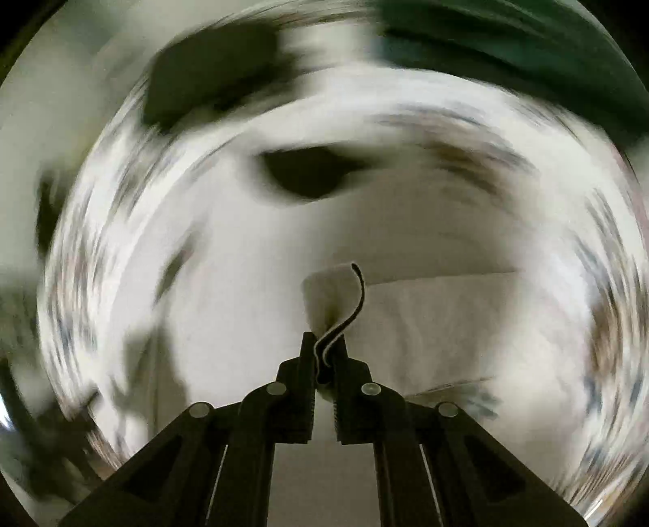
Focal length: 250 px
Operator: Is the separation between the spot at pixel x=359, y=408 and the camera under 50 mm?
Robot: no
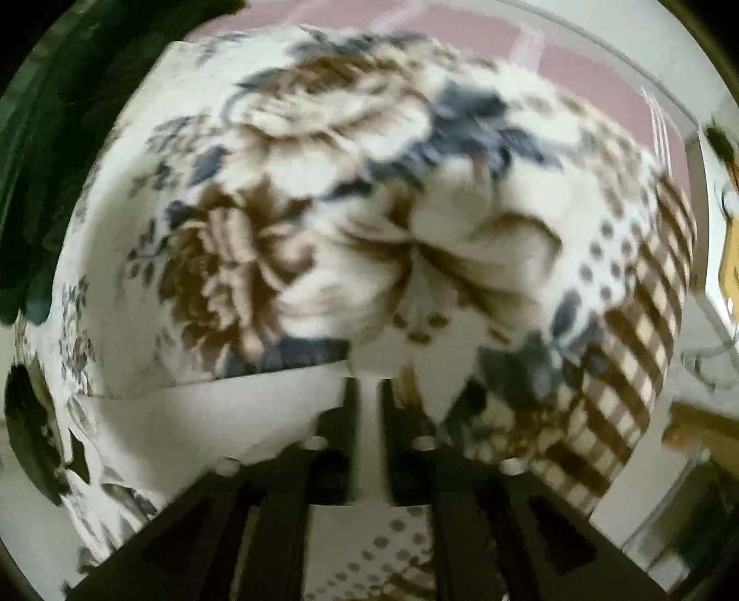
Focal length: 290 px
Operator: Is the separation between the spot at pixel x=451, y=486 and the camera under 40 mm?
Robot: no
